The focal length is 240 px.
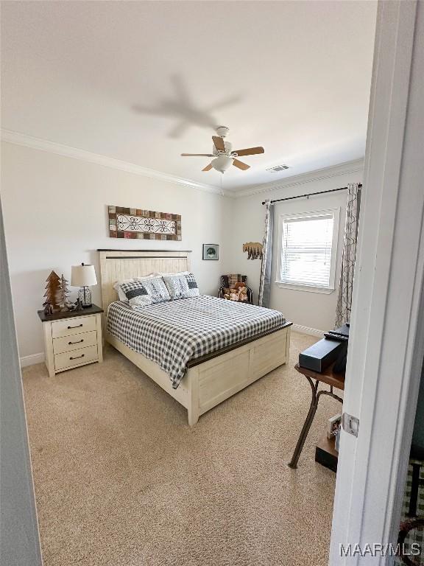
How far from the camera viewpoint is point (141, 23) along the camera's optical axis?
1330 mm

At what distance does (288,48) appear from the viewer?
1.48 m

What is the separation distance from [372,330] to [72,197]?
352 cm

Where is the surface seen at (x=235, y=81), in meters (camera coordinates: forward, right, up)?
(1.75, 0.17, 1.49)

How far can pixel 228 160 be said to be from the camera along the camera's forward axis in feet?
7.98

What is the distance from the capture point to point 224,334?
7.25ft

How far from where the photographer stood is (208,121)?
226 cm

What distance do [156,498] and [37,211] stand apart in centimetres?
308

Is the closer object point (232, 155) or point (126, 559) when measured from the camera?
point (126, 559)

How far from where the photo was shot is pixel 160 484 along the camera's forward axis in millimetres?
1459

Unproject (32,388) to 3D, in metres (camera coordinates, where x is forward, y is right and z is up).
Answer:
(2.41, -1.84, -1.08)

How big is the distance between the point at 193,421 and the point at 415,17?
2298 millimetres

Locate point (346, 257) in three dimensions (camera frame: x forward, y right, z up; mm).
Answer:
(3363, 1911, 361)

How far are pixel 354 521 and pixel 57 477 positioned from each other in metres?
1.71

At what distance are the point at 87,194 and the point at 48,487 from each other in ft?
10.0

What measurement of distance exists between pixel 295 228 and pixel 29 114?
3763 millimetres

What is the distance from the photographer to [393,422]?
0.55 metres

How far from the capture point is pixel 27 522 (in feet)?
1.68

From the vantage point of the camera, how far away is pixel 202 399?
6.66 ft

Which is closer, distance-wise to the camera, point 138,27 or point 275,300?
point 138,27

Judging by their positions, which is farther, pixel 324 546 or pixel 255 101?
pixel 255 101

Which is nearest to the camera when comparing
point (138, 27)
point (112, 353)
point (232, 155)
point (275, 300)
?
point (138, 27)

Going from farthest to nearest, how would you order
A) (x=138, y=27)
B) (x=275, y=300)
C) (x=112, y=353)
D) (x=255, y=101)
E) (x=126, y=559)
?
(x=275, y=300) → (x=112, y=353) → (x=255, y=101) → (x=138, y=27) → (x=126, y=559)
